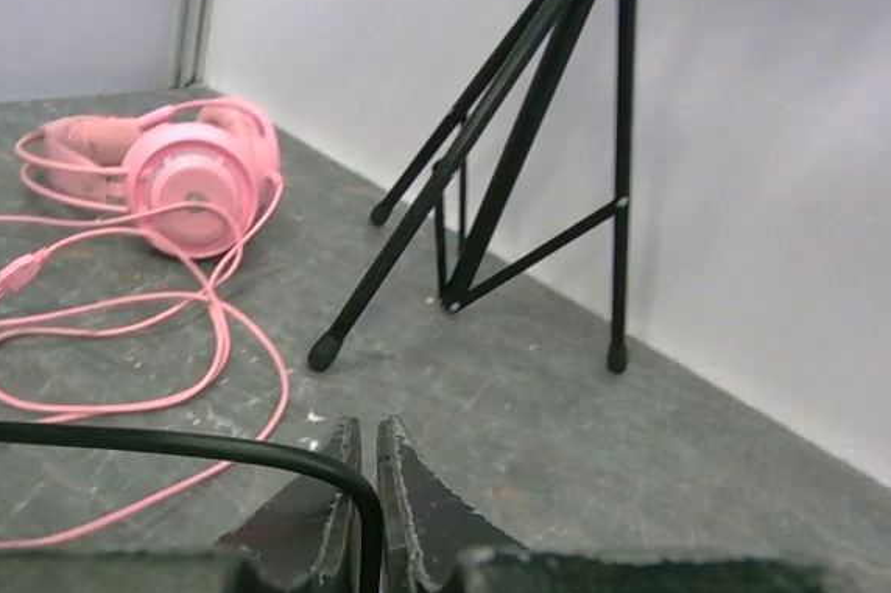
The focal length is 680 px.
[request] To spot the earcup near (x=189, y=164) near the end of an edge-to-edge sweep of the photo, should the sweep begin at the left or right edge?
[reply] right
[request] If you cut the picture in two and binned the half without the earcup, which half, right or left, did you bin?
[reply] right
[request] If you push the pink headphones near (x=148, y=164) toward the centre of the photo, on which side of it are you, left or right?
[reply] left
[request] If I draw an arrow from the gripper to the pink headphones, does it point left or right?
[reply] left
